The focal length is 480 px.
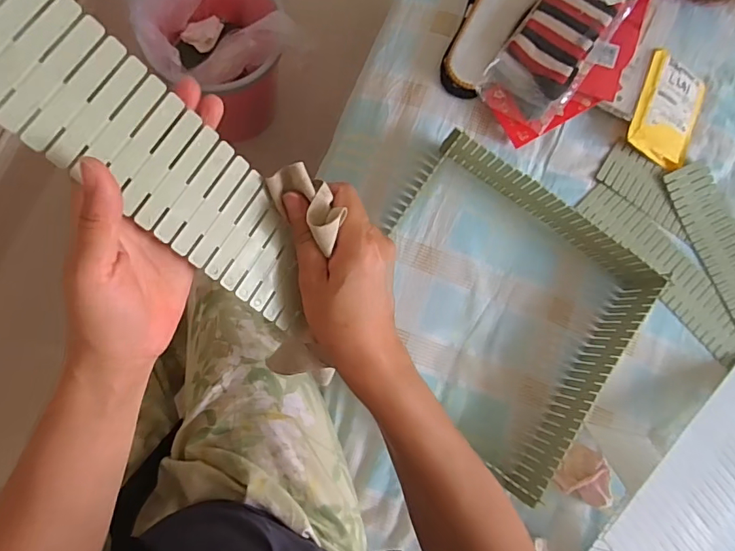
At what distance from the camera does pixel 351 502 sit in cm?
52.1

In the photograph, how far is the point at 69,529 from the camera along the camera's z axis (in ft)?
0.89

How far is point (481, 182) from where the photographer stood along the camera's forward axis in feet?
2.07

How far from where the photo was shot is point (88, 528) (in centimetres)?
28.0

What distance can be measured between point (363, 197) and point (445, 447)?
365mm

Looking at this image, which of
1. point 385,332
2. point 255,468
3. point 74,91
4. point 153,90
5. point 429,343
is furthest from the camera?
point 429,343

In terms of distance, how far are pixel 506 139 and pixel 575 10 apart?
166 millimetres

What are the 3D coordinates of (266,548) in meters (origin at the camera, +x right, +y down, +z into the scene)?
(-0.088, 0.237, 0.412)

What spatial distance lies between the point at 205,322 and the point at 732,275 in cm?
68.2

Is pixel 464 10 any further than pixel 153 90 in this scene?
Yes

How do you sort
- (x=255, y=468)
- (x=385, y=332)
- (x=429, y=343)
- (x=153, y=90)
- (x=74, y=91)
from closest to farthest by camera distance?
(x=74, y=91), (x=153, y=90), (x=385, y=332), (x=255, y=468), (x=429, y=343)

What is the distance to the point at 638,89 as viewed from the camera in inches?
25.38

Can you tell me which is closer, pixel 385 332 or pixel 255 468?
pixel 385 332

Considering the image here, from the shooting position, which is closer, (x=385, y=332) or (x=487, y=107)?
(x=385, y=332)

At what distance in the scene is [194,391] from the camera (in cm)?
52.8

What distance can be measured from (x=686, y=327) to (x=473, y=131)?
14.78 inches

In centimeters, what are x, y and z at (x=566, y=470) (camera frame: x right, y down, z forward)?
(24.1, 23.7, 60.1)

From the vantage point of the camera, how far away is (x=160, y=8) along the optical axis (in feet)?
2.60

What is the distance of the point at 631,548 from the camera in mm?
488

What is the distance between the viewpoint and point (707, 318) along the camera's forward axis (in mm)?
656

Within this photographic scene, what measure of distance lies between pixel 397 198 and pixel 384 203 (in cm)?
1.7

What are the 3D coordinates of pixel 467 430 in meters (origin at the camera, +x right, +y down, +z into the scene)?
(0.121, 0.190, 0.598)

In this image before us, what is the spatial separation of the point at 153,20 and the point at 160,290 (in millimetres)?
720
